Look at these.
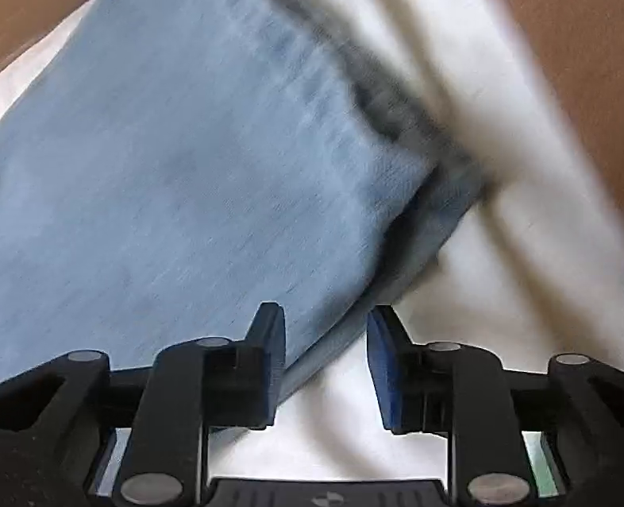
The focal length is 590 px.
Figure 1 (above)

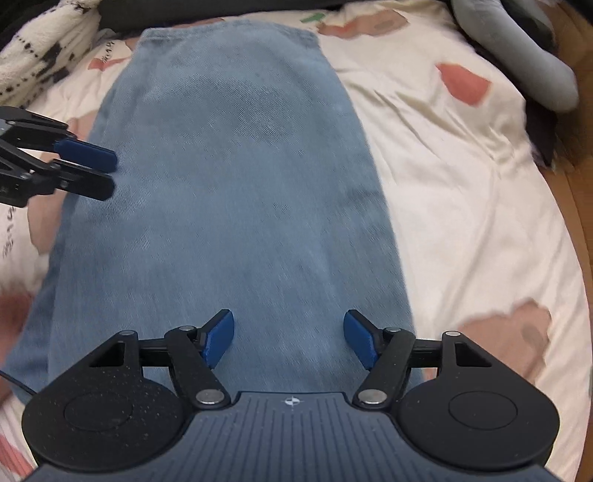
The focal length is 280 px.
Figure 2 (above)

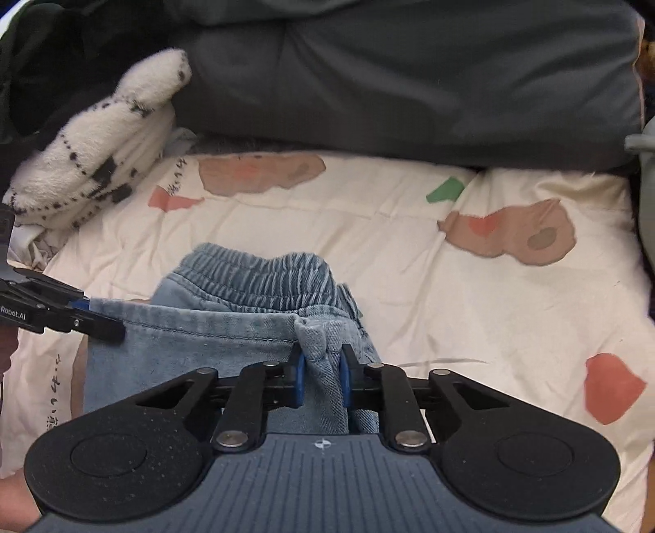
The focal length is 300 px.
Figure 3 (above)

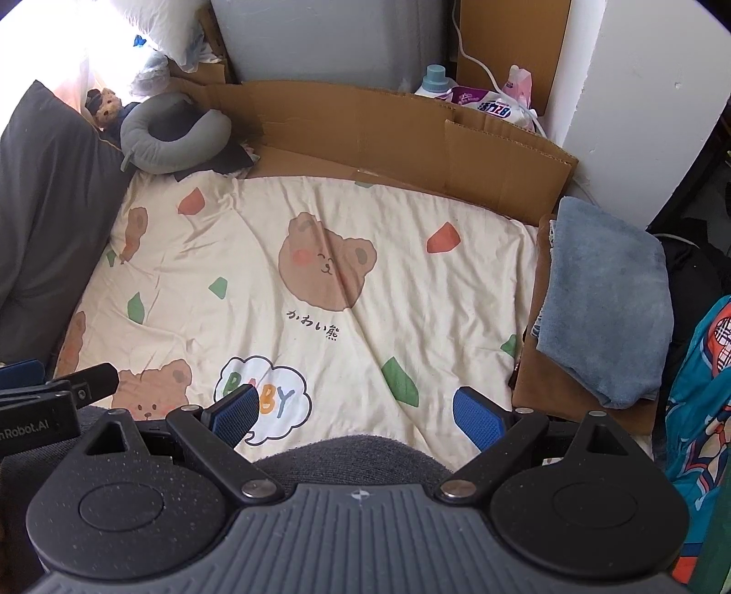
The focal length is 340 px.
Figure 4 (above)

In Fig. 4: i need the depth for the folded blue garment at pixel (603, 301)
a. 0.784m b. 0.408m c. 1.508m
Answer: b
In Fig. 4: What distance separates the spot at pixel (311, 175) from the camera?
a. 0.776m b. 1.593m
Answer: a
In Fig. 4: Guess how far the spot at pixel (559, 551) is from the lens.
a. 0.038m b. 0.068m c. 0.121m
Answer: a
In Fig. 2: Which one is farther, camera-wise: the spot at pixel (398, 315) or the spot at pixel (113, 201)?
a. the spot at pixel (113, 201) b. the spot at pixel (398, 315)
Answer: a
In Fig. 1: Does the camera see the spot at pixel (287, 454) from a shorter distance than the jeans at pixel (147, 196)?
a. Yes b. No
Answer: a
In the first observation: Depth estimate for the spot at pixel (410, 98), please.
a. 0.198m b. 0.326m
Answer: a
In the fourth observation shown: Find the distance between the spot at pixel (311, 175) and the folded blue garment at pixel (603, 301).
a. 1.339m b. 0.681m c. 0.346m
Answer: b
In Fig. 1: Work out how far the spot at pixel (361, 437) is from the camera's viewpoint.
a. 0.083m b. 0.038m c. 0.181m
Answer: c
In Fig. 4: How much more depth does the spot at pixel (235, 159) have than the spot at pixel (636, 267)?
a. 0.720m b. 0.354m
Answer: b
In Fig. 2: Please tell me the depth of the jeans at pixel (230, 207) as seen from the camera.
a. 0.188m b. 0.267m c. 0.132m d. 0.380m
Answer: a
